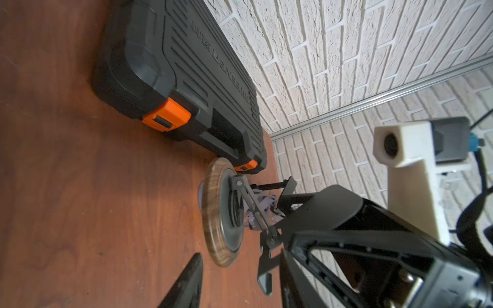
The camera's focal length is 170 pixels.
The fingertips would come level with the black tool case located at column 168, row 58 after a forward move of sixteen centimetres.
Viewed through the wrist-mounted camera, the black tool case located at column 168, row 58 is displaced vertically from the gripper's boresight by nine centimetres up.
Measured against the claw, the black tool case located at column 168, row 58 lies left.
